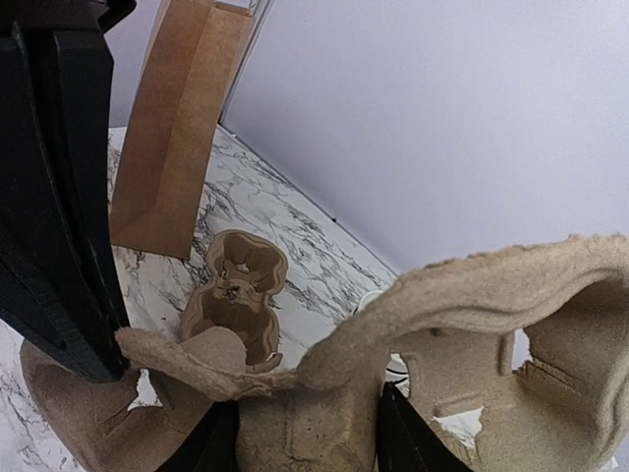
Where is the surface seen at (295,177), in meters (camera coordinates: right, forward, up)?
(-0.025, 0.777, 0.129)

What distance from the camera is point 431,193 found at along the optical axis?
1.984 ft

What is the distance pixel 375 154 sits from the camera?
0.654 meters

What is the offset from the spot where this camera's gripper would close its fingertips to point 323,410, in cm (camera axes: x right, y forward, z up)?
(0.3, -2.4, 1.2)

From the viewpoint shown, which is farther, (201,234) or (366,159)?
(366,159)

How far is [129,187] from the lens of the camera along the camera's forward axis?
13.80 inches

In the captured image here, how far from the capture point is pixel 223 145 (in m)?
0.750

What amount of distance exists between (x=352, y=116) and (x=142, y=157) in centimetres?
45.3

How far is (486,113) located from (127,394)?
0.620m

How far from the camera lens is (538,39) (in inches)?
16.52

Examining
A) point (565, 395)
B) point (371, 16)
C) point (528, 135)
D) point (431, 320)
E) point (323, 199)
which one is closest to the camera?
point (431, 320)

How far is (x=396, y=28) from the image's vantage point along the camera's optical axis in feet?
1.847

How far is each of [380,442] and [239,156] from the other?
71.8 cm

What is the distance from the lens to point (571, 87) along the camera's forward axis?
409 mm

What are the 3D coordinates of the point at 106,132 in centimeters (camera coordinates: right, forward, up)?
(-4.4, 6.4, 2.2)

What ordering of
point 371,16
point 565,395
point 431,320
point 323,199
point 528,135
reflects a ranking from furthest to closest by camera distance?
point 323,199, point 371,16, point 528,135, point 565,395, point 431,320

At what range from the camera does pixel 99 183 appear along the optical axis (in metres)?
0.063

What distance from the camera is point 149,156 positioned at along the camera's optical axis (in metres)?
0.344

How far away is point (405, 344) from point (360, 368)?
0.021m

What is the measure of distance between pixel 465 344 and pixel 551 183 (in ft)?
1.793

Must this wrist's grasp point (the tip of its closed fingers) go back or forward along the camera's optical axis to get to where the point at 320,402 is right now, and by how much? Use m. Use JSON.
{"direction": "back", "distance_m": 0.023}

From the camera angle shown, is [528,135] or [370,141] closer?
[528,135]

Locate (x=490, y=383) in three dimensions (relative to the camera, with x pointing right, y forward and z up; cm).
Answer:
(6.2, 9.5, -5.0)

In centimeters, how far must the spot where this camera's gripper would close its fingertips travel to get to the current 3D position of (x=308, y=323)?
36.5

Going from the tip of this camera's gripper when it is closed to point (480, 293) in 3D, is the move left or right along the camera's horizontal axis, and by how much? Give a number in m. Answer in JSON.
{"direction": "right", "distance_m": 0.031}

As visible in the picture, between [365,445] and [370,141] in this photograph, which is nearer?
[365,445]

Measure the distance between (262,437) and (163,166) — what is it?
35.1cm
